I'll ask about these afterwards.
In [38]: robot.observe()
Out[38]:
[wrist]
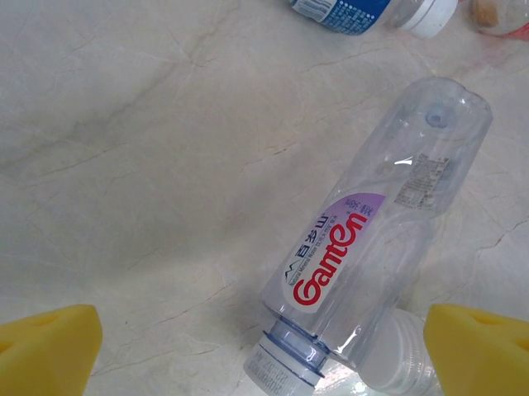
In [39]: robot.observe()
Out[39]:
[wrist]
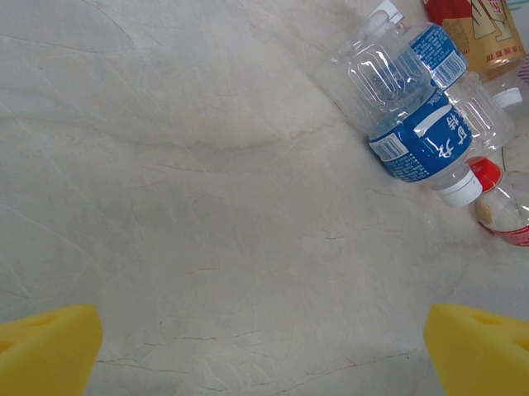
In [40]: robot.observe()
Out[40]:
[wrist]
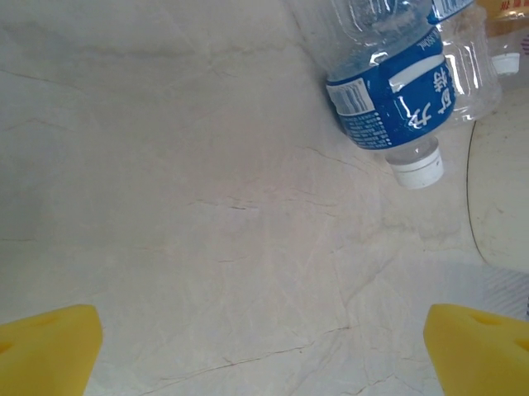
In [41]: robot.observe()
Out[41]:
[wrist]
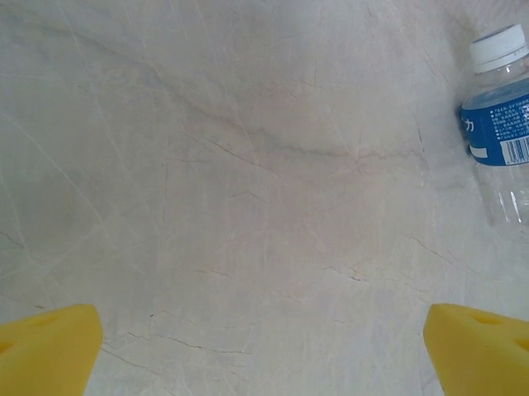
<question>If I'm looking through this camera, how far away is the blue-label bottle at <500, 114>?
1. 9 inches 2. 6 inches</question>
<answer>1</answer>
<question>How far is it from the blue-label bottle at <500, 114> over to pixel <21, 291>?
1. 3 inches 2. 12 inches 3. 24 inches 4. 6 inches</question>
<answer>2</answer>
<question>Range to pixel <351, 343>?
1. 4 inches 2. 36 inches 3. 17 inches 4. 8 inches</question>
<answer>4</answer>
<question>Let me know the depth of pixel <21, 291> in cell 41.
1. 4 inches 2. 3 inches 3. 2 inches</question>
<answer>1</answer>
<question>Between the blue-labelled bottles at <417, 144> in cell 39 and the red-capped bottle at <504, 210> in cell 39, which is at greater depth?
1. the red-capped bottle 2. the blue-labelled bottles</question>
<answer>1</answer>
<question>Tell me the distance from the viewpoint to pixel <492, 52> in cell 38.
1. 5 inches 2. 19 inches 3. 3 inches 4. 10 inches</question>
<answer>4</answer>
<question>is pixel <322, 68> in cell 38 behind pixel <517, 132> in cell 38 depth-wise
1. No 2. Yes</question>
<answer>1</answer>
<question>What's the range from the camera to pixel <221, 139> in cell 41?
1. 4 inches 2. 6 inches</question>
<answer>2</answer>
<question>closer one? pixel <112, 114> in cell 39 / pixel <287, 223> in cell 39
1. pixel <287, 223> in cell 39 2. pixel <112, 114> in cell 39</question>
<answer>2</answer>
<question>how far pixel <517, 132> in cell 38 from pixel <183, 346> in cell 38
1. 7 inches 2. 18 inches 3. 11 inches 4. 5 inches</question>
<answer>3</answer>
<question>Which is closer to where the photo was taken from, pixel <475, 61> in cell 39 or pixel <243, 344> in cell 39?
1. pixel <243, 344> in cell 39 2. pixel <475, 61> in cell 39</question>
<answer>1</answer>
